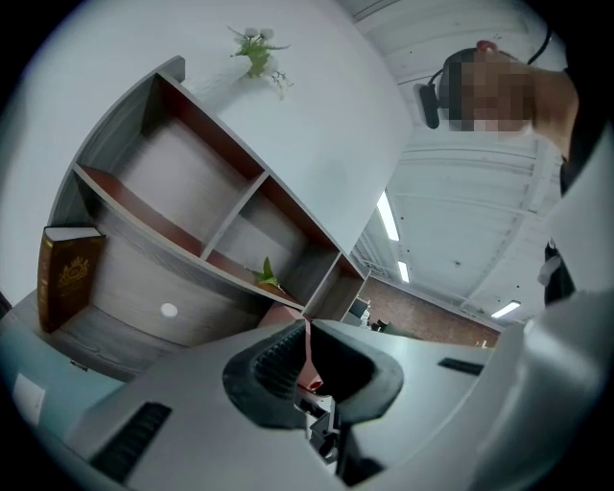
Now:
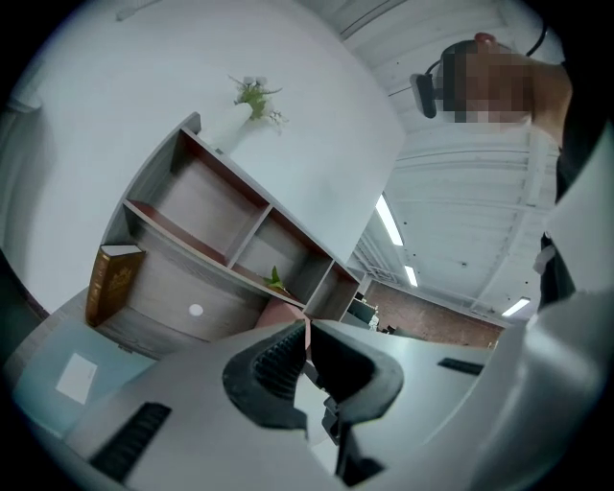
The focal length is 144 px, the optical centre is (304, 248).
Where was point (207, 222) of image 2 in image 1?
[183, 198]
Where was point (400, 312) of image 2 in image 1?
[390, 306]
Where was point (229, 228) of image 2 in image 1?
[211, 207]
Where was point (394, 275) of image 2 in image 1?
[386, 270]
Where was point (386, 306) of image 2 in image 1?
[376, 300]
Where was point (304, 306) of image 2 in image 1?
[303, 307]
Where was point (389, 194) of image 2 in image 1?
[391, 186]
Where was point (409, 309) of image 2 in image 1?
[399, 304]
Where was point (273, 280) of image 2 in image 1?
[265, 275]
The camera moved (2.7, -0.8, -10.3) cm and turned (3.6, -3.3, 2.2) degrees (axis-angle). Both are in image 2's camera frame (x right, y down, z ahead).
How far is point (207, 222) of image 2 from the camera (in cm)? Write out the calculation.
Match in image 1: (183, 198)
Lens distortion: too large to triangulate
Depth ≈ 40.0 cm
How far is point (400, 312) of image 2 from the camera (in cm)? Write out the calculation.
Match in image 1: (390, 306)
Lens distortion: too large to triangulate
Depth ≈ 396.1 cm
